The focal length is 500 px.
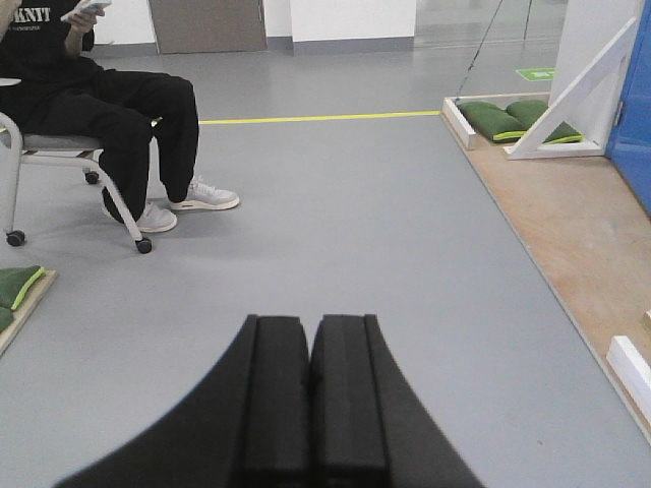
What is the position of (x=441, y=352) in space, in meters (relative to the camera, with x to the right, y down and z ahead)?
(0.338, 0.341, 1.320)

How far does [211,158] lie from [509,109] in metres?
1.559

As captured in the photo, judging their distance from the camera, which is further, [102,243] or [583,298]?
[102,243]

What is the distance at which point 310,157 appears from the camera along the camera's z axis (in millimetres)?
2416

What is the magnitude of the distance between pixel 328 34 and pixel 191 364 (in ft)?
10.819

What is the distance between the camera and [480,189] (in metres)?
2.050

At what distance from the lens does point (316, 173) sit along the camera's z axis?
2.258 metres

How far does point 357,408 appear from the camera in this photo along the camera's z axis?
9.7 cm

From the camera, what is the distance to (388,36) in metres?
4.012

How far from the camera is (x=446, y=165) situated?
7.419 feet

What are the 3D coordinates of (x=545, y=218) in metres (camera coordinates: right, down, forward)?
(0.843, -0.013, 1.831)

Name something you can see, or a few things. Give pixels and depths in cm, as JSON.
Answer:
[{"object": "seated person", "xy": [113, 113], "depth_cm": 150.4}]

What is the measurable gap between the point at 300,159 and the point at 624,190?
134.4cm

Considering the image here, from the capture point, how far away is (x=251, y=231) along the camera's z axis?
73.63 inches

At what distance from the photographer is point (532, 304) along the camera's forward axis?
1458mm

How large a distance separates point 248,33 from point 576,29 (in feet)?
8.748

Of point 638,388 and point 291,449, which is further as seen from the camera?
point 638,388

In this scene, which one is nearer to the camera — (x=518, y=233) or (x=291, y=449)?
(x=291, y=449)
